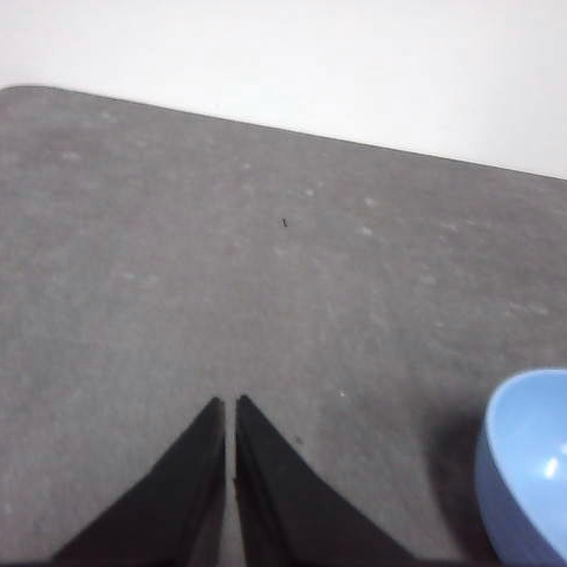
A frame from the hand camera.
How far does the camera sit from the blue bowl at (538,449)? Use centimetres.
About 26.9 centimeters.
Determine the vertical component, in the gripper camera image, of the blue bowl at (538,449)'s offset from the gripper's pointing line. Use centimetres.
10.1 centimeters down relative to the gripper axis.
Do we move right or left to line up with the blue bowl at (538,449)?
I'd say right.
